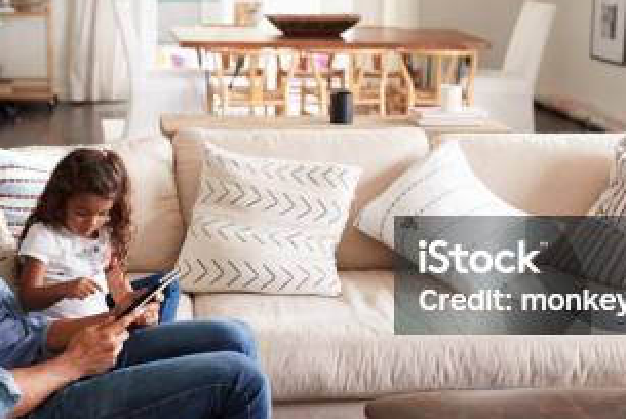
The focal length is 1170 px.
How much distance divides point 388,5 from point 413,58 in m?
1.40

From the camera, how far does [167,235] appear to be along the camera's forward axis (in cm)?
338

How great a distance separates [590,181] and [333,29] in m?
3.34

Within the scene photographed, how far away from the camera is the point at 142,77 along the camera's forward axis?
6567 mm

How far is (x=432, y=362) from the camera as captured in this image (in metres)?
2.86

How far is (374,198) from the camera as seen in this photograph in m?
3.54

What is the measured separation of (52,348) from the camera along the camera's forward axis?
2.37 metres

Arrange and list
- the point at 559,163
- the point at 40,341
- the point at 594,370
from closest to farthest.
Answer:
the point at 40,341 < the point at 594,370 < the point at 559,163

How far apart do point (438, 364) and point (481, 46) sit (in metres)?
3.98

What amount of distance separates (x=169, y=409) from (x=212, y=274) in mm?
992

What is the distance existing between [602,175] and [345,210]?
2.78 feet

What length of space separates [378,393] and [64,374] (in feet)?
3.11

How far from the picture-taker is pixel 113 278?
9.25ft

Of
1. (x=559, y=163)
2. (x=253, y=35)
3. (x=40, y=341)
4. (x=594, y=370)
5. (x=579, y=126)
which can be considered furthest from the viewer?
(x=579, y=126)

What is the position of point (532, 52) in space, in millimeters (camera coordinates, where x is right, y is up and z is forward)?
(1343, 961, 7122)

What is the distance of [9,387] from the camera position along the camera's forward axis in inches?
78.5

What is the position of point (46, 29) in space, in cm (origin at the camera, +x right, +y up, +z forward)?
(-200, 134, 862)

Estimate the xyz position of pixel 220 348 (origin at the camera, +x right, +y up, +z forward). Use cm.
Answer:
(-19, -29, 245)

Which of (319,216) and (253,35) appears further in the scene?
(253,35)

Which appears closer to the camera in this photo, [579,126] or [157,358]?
[157,358]

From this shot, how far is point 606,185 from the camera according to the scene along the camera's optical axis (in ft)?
11.9

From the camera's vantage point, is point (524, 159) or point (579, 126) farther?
point (579, 126)

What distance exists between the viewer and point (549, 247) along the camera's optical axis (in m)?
3.48
